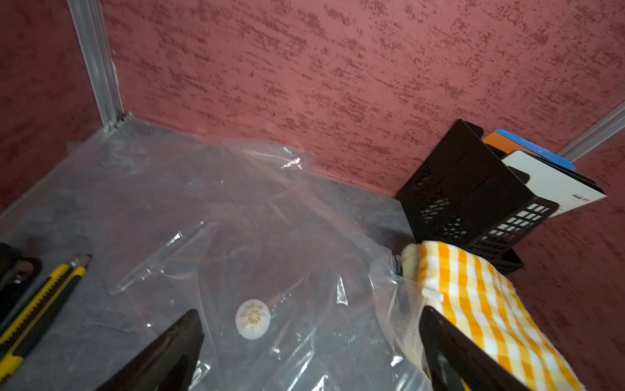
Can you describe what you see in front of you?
I see a grey surface with reddish textured walls behind it, and a large sheet of clear plastic spread across the middle with a small round white object in it. On the right, a black perforated basket holds some flat items, with a yellow and white checked cloth in front of it. On the left are yellow and black tools, and my dark gripper fingers show at the bottom.
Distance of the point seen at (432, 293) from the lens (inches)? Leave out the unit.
15.0
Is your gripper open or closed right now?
It's open.
